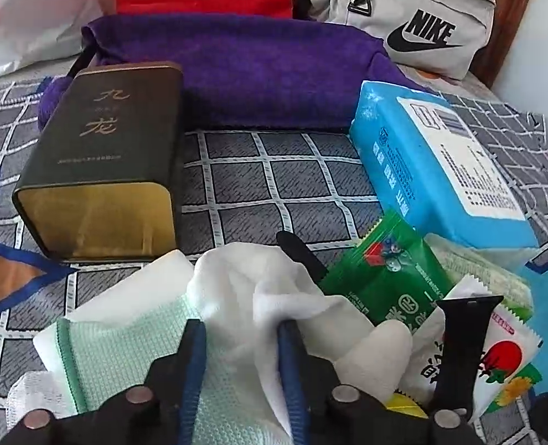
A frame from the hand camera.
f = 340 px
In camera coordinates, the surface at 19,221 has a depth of 7 inches.
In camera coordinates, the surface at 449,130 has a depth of 9 inches.
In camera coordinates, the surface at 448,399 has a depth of 5 inches.
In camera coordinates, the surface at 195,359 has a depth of 4 inches.
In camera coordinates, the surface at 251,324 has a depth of 4 inches.
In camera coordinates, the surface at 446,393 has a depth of 5 inches.
